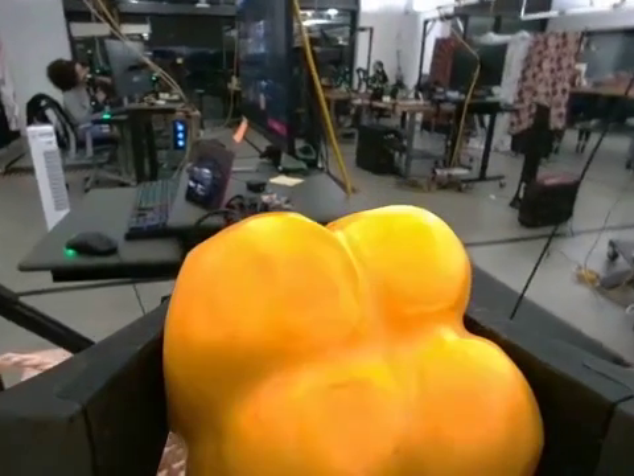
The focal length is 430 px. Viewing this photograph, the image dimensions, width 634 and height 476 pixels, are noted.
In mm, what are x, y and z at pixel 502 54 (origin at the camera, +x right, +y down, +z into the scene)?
(1845, -1827, 4428)

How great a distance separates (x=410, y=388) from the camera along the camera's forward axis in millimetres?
74

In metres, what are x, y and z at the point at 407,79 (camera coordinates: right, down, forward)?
(1.143, -2.013, 5.575)

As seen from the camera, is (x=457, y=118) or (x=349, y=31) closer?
(x=457, y=118)

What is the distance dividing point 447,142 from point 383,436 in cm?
542.5

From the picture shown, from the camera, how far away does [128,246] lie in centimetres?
97.0

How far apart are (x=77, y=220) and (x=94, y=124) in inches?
115.54

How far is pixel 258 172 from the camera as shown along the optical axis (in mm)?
1319

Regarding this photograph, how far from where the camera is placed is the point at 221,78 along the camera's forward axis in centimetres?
482.8

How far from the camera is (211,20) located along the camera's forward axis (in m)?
4.733

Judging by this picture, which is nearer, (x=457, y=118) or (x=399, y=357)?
(x=399, y=357)

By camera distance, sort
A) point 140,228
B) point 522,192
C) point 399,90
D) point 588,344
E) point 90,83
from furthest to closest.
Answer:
point 399,90 → point 522,192 → point 90,83 → point 588,344 → point 140,228

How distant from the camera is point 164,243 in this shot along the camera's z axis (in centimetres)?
99.5

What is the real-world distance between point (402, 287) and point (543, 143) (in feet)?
15.489

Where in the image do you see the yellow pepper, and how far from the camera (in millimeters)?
[345, 349], 75 millimeters

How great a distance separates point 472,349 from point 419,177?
523.9cm

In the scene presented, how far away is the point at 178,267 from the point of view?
0.936m

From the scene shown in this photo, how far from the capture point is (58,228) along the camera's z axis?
41.22 inches
